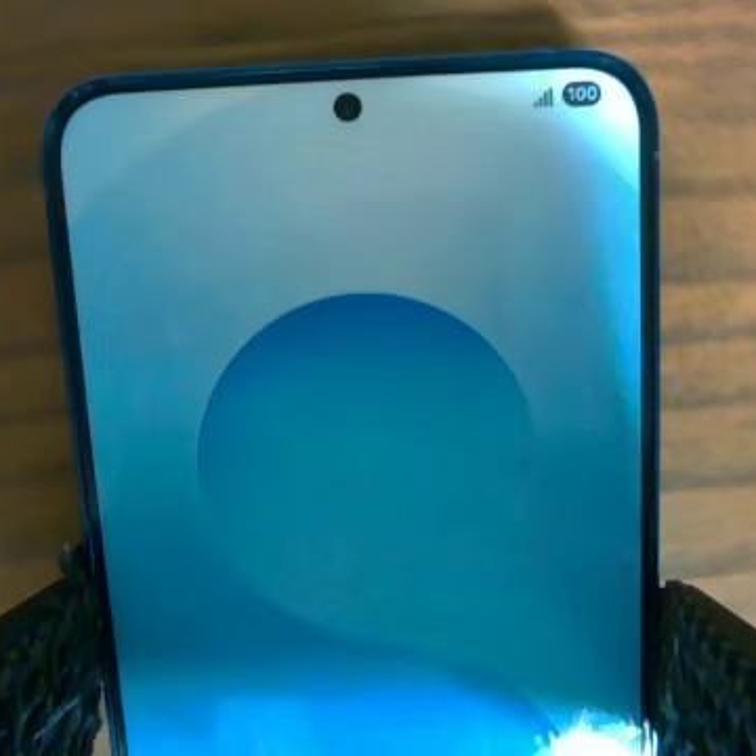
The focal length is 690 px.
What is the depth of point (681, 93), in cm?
10.2
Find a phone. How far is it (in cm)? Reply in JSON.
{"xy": [353, 232], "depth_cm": 8.6}
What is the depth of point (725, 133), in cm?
10.4
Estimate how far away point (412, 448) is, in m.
0.09
